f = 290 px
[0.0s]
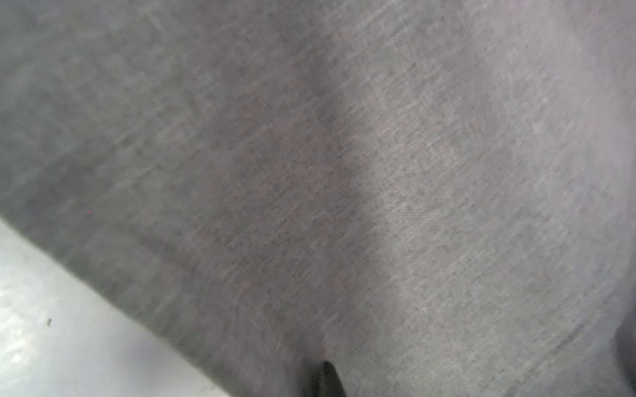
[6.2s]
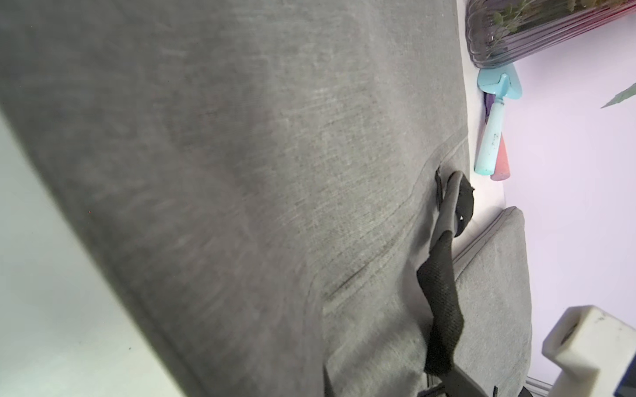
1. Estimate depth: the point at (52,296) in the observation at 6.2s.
11.0 cm
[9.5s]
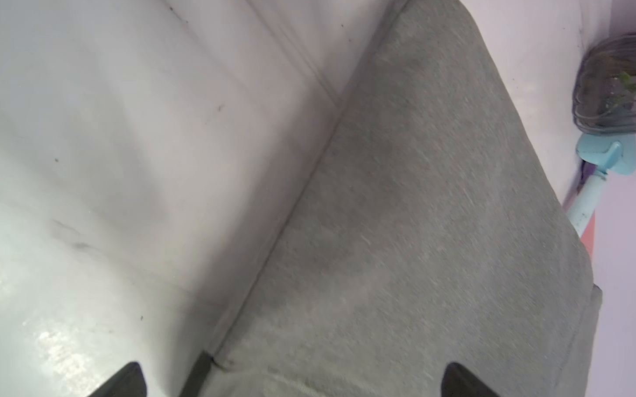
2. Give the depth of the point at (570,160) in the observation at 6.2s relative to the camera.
56.1 cm
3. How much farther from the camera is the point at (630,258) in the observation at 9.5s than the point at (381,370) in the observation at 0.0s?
40.3 cm
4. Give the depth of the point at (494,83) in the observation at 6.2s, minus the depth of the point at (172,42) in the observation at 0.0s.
38.7 cm
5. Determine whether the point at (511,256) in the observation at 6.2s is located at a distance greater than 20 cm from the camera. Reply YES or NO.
YES
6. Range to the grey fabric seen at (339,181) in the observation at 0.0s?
9.1 cm
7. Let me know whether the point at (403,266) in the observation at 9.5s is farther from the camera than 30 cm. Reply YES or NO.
NO
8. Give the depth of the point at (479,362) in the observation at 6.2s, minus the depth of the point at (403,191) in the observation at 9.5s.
22.6 cm
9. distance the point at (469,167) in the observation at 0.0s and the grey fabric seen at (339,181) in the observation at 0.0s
4.7 cm
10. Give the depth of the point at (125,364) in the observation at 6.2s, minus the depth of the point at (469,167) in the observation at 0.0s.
2.3 cm
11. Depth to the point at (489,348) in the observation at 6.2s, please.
40.2 cm
